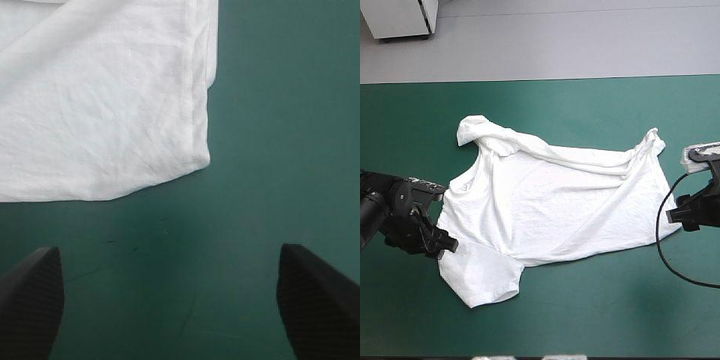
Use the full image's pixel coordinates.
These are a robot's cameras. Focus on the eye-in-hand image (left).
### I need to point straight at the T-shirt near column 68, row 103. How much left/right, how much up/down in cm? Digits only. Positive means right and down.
(-7.3, -1.6)

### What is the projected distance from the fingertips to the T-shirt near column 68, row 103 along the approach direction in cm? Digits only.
19.4

